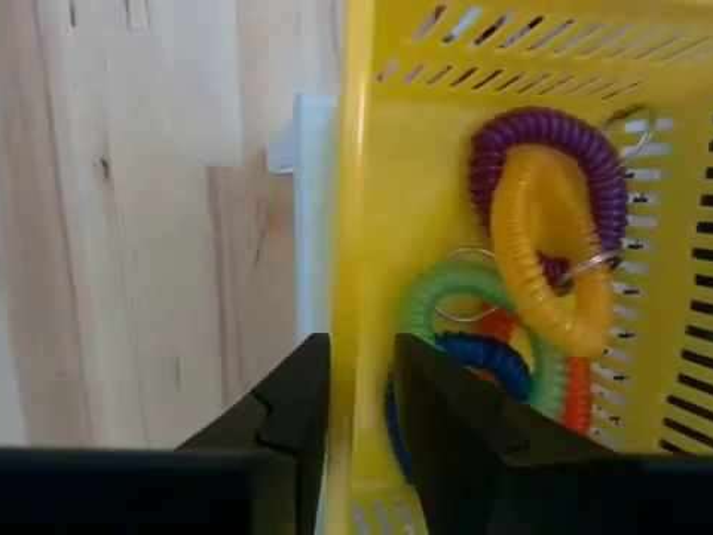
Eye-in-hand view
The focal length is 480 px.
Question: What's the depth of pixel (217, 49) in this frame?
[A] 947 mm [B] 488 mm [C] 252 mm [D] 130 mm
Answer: [C]

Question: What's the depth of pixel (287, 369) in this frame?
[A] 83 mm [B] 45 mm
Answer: [A]

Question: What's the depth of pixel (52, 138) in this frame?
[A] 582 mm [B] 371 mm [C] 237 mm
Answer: [C]

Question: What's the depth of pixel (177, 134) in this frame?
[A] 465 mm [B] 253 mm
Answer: [B]

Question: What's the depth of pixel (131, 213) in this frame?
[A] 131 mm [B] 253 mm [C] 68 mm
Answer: [B]

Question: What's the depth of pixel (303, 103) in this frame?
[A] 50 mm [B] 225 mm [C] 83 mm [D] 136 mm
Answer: [D]

